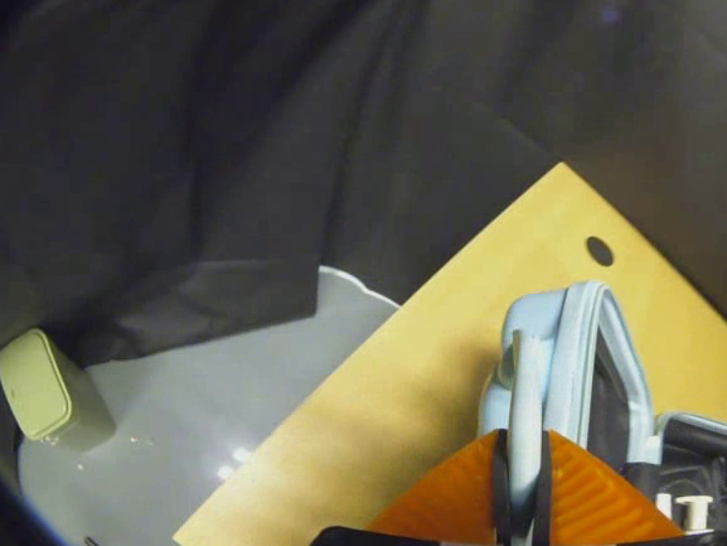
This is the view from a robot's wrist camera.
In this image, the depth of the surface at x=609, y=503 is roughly seven centimetres.
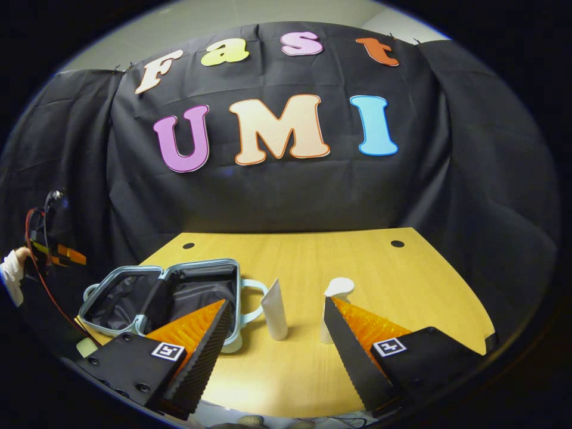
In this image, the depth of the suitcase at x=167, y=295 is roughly forty centimetres.
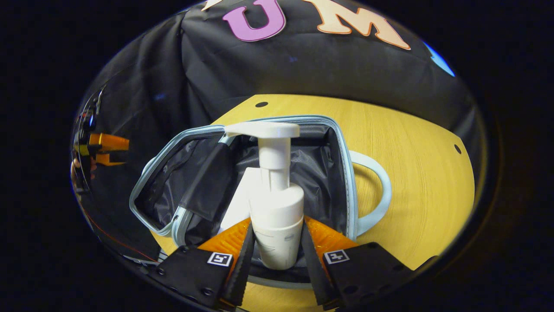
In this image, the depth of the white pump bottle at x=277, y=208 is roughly nine centimetres.
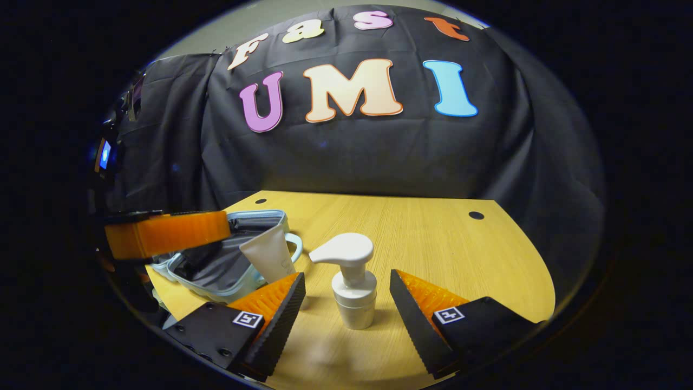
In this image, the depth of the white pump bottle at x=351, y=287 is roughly fifteen centimetres.
